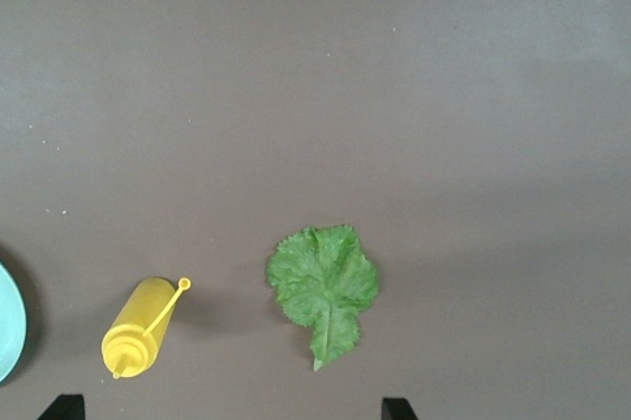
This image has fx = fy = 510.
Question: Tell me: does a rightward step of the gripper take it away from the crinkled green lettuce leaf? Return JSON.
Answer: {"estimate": false}

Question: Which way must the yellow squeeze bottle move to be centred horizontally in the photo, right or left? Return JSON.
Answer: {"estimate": "right"}

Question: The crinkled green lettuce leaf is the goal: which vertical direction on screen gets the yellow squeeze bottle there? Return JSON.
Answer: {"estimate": "up"}

